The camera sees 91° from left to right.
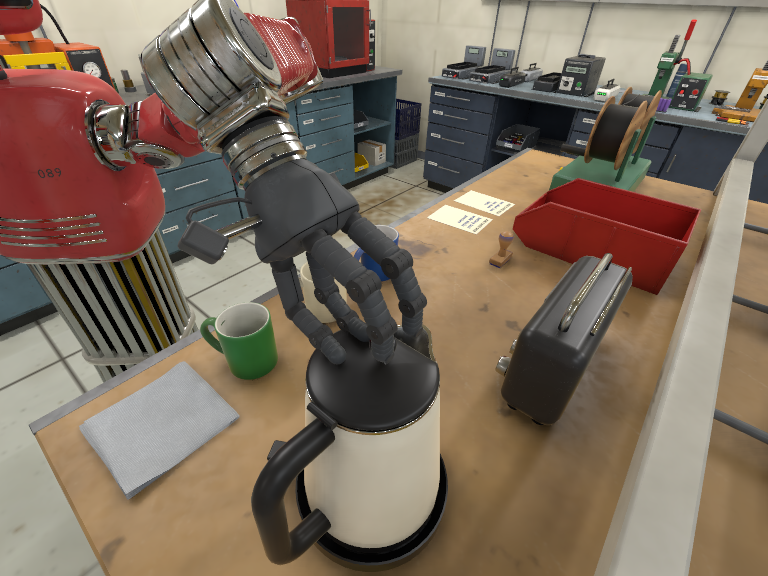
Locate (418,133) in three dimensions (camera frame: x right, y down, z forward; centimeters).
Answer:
(35.2, -157.8, 386.3)

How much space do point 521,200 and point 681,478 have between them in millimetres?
910

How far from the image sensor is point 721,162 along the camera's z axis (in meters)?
2.053

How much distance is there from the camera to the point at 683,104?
215.4 cm

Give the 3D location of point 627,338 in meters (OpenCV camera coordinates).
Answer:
(0.439, 0.091, 0.683)

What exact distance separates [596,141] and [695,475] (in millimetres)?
927

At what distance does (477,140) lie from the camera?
9.480ft

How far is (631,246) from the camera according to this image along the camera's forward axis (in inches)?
30.51

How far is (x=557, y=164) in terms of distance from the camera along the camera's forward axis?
55.28 inches

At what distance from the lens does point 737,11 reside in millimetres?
2207

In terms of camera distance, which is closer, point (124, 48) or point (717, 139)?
point (717, 139)

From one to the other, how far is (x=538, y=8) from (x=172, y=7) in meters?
2.532

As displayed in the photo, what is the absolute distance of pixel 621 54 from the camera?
262.9 centimetres

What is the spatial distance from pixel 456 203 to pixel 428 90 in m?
3.069

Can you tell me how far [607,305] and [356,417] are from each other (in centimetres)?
38.6

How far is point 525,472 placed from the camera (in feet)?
1.589

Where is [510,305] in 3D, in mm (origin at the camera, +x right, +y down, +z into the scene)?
(250, 35, 749)

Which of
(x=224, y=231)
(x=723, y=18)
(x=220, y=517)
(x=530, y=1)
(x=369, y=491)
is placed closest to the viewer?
(x=224, y=231)

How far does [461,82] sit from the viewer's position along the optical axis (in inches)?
107.56

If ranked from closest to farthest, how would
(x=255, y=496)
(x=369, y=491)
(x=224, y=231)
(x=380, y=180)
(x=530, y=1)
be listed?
(x=224, y=231) < (x=255, y=496) < (x=369, y=491) < (x=530, y=1) < (x=380, y=180)

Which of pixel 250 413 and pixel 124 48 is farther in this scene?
pixel 124 48

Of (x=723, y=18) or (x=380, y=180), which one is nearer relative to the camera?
(x=723, y=18)

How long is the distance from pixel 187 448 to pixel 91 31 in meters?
2.696
